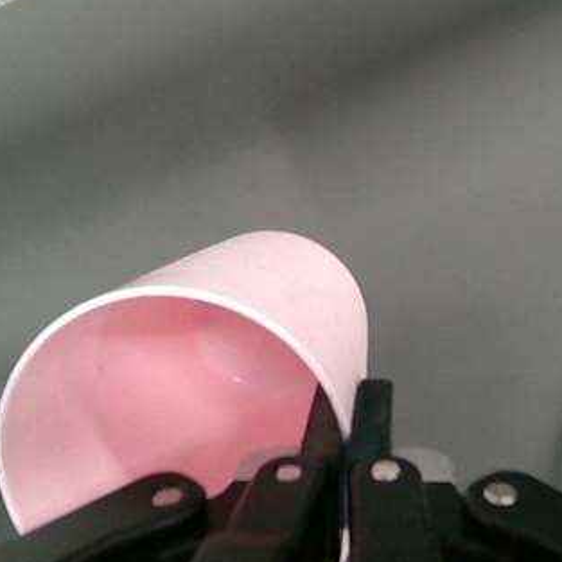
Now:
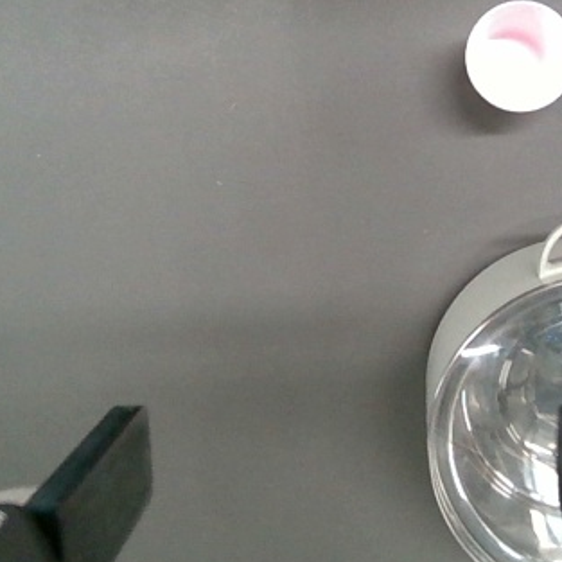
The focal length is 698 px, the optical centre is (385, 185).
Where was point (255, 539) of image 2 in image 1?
out of view
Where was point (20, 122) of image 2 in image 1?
hidden
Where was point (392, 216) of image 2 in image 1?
[481, 369]
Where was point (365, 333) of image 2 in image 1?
hidden
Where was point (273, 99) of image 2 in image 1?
hidden
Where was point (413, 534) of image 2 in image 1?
out of view
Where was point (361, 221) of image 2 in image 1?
[453, 384]
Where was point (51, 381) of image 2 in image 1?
out of view
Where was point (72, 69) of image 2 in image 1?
hidden
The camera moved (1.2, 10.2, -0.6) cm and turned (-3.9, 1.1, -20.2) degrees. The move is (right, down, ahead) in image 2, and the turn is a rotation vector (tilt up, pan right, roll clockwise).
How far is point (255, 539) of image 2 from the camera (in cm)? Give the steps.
Same point in image 1: out of view, so can't triangulate
Estimated depth ≈ 62.7 cm
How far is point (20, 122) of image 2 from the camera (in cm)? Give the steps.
Same point in image 1: hidden, so can't triangulate
Estimated depth ≈ 60.2 cm
